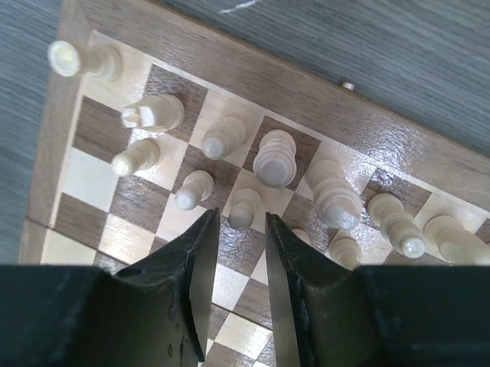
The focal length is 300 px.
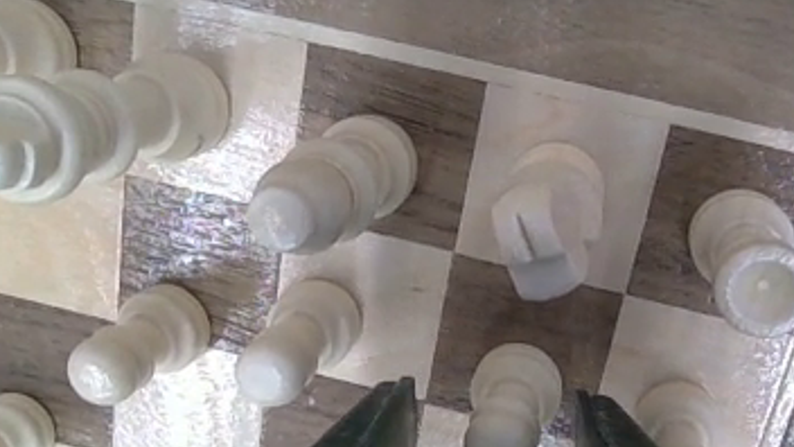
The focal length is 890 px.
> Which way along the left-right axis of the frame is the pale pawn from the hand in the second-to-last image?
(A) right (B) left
A
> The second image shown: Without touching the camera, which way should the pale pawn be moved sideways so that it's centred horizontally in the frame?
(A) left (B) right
B
